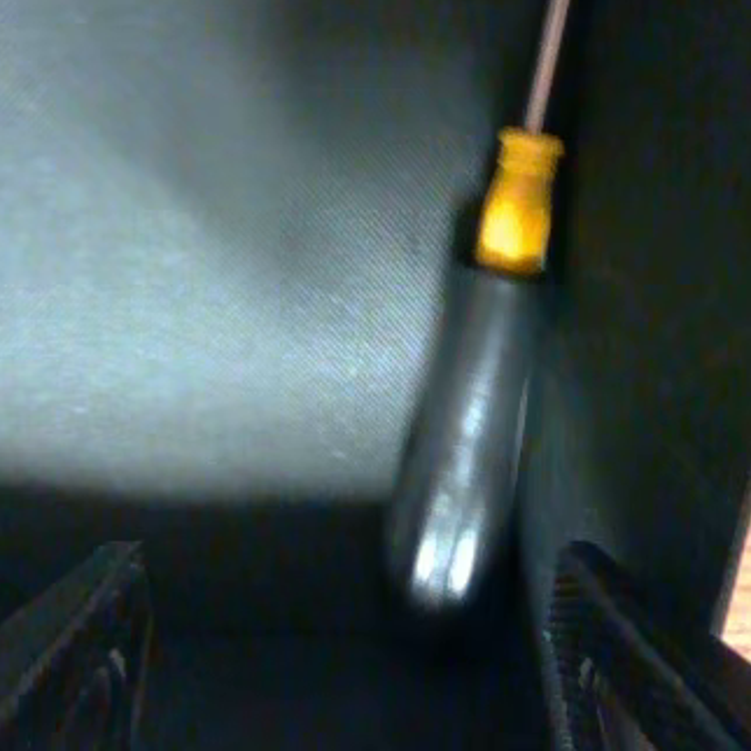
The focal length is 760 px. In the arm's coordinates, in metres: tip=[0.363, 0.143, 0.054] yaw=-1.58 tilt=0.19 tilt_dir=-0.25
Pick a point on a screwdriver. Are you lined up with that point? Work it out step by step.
Screwdriver: pixel (451, 507)
Spot straight below the gripper: (334, 424)
Gap right in the picture ≈ 0.023 m
Gap up in the picture ≈ -0.012 m
Picture right, in the arm's axes = (cos(yaw), sin(yaw)) = (cos(-1.58), sin(-1.58)) = (-0.009, -1.000)
Picture up, in the arm's axes = (-sin(yaw), cos(yaw)) = (1.000, -0.009)
Move = gap right × picture right + gap up × picture up = 0.023 × (-0.009, -1.000) + (-0.012) × (1.000, -0.009) = (-0.012, -0.023) m
Goal = tip + move = (0.363, 0.143) + (-0.012, -0.023) = (0.351, 0.120) m
Distance to move = √((-0.012)² + (-0.023)²) = 0.026 m
Lined up (within 0.02 m)? 0.026 ≥ 0.02, so no
